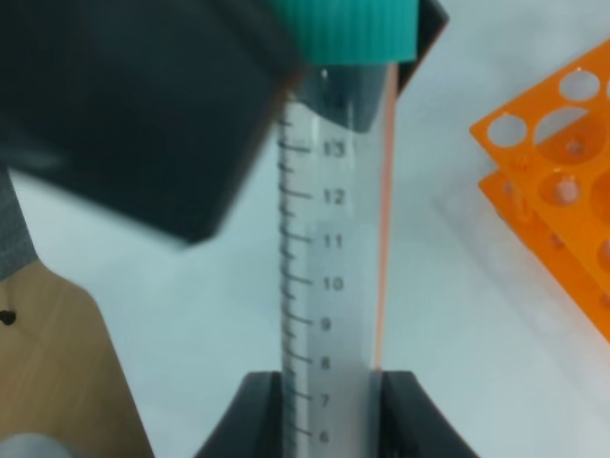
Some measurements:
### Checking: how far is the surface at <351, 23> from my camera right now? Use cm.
Around 8.4 centimetres.

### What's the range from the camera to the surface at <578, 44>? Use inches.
Maybe 14.8 inches.

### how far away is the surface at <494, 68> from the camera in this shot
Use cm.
The camera is 38.7 centimetres from the surface at <494, 68>.

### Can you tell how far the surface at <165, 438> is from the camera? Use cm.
About 35.5 centimetres.

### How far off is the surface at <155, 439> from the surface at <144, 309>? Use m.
My estimate is 0.073 metres.

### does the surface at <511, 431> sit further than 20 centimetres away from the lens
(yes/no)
Yes.

